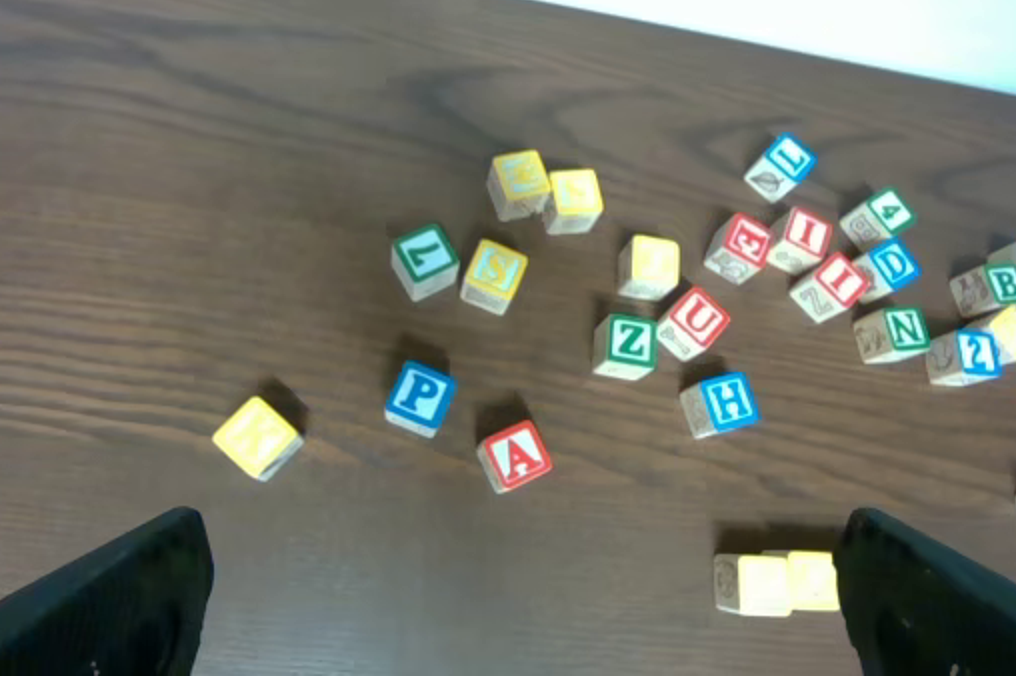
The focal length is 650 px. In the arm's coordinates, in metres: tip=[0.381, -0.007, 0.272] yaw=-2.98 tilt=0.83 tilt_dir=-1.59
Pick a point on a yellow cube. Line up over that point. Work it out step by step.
Yellow cube: at (259, 439)
Spot straight below the gripper: (413, 554)
Error right in the image ≈ -0.082 m
Error up in the image ≈ 0.054 m
Image right, in the arm's axes = (cos(yaw), sin(yaw)) = (cos(-2.98), sin(-2.98)) = (-0.987, -0.161)
Image up, in the arm's axes = (-sin(yaw), cos(yaw)) = (0.161, -0.987)
Move = error right × image right + error up × image up = -0.082 × (-0.987, -0.161) + 0.054 × (0.161, -0.987) = (0.090, -0.040) m
New position = tip + move = (0.381, -0.007) + (0.090, -0.040) = (0.471, -0.047) m
Length of the move = √(0.090² + (-0.040)²) = 0.098 m
Lined up before moving (within 0.02 m)? 0.098 ≥ 0.02, so no
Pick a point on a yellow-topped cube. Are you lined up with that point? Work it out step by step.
Yellow-topped cube: at (575, 209)
Spot straight below the gripper: (413, 554)
Error right in the image ≈ 0.084 m
Error up in the image ≈ 0.203 m
Image right, in the arm's axes = (cos(yaw), sin(yaw)) = (cos(-2.98), sin(-2.98)) = (-0.987, -0.161)
Image up, in the arm's axes = (-sin(yaw), cos(yaw)) = (0.161, -0.987)
Move = error right × image right + error up × image up = 0.084 × (-0.987, -0.161) + 0.203 × (0.161, -0.987) = (-0.050, -0.214) m
New position = tip + move = (0.381, -0.007) + (-0.050, -0.214) = (0.331, -0.221) m
Length of the move = √((-0.050)² + (-0.214)²) = 0.220 m
Lined up (within 0.02 m)? 0.220 ≥ 0.02, so no
